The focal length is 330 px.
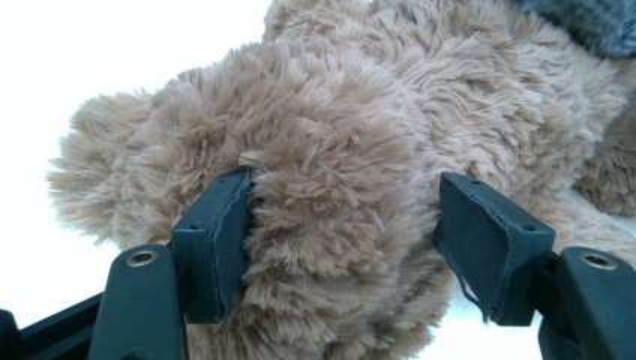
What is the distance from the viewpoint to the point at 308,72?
9.6 cm

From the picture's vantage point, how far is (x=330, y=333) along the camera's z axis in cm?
7.9

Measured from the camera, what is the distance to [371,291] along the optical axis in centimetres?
8.1

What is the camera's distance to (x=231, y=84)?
0.095m

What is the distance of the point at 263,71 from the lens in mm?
96

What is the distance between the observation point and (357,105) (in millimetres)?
93

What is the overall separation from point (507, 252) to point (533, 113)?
93 millimetres

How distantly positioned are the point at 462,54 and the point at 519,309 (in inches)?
3.99

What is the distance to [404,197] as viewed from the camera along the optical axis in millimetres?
89

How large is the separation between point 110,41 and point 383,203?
27.5cm

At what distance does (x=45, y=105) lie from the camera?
0.704 ft

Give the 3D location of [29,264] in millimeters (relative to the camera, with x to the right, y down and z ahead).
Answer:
(-143, 42, 160)

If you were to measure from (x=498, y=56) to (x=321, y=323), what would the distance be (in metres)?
0.124

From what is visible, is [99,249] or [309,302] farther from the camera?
[99,249]

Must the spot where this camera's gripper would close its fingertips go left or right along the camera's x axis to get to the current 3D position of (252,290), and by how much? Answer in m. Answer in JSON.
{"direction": "left", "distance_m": 0.026}

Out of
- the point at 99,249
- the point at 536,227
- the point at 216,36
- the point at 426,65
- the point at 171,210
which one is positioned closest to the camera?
the point at 536,227

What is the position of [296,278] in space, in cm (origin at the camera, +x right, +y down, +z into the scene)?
(-0.5, 2.4, 7.9)

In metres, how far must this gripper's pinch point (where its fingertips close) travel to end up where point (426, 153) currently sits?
0.032

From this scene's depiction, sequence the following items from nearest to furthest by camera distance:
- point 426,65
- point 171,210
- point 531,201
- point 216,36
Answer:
point 171,210
point 426,65
point 531,201
point 216,36

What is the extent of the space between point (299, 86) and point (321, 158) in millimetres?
23

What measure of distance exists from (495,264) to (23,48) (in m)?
0.331

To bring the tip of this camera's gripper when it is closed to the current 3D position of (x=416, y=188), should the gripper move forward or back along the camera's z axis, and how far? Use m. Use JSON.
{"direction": "back", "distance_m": 0.022}

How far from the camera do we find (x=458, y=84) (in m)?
0.123

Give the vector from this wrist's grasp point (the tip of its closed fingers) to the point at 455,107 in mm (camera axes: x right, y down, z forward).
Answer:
(40, -34, 4)

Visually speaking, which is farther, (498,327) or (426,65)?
(498,327)

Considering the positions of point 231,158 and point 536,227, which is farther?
point 231,158

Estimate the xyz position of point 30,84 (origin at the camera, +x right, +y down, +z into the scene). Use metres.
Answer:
(-0.198, -0.066, 0.223)
